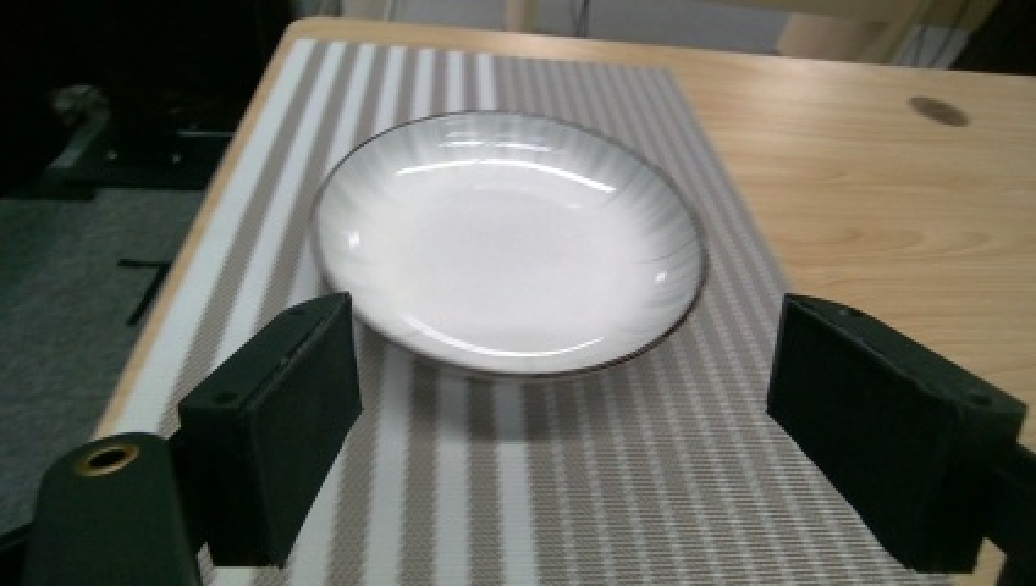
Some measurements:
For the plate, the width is 17 cm.
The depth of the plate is 27 cm.
